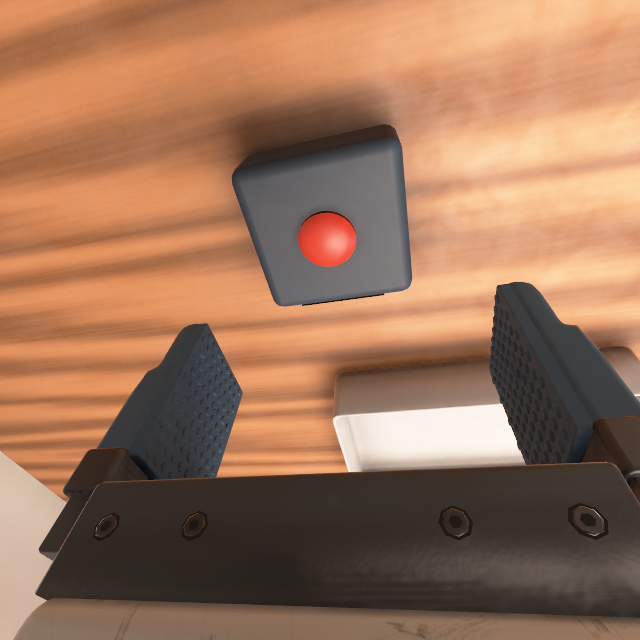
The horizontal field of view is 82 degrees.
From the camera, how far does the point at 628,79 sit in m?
0.203

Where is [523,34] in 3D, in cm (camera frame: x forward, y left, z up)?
(19.4, -10.8, 15.2)

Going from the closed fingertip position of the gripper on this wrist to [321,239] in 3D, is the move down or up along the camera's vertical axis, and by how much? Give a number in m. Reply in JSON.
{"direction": "up", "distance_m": 0.058}

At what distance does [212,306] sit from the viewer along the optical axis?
32.5 cm

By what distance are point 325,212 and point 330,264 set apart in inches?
1.30

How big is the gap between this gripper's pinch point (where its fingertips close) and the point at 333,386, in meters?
0.253

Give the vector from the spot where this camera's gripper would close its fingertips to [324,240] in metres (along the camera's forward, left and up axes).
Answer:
(0.089, 0.008, 0.057)

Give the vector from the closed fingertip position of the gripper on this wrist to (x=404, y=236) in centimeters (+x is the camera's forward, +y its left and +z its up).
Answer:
(9.4, -4.1, 6.1)

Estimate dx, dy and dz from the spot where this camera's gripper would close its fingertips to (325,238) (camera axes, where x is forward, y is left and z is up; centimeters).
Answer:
(8.8, 0.8, 5.8)

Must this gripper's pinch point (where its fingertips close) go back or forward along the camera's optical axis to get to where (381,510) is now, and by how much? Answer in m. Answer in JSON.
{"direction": "back", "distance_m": 0.072}

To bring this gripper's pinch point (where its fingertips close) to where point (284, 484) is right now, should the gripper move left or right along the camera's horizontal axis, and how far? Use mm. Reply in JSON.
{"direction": "left", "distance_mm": 17}

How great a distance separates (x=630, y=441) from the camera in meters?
0.064

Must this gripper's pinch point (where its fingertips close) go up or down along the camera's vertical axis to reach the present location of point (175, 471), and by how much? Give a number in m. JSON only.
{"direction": "down", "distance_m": 0.032}

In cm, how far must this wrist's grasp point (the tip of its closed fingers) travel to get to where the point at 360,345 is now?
21.1

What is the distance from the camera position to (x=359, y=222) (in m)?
0.219

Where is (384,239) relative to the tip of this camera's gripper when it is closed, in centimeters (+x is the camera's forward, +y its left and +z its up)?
(9.4, -2.9, 5.9)

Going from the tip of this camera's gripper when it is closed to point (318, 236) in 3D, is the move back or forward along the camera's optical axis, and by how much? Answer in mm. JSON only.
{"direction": "forward", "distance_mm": 88}

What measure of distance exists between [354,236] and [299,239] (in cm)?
3.4

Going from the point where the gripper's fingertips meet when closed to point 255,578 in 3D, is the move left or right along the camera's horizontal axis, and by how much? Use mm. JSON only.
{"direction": "left", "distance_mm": 20}

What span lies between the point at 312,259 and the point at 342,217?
1.28 inches
